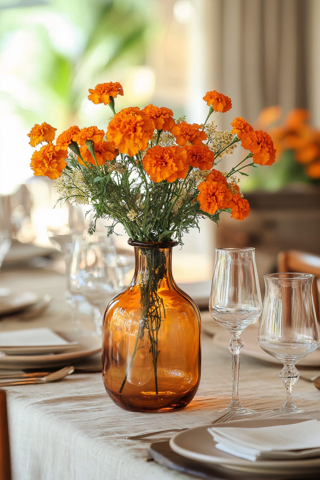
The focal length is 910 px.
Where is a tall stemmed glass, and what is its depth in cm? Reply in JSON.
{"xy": [235, 304], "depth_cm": 120.8}
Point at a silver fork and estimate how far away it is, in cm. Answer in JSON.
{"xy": [217, 420], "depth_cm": 116.0}
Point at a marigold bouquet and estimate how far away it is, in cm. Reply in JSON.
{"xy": [150, 166], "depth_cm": 112.2}
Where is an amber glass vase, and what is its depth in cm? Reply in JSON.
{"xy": [151, 337], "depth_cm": 119.2}
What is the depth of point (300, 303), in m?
1.145
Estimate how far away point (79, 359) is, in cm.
142.6
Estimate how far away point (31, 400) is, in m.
1.250
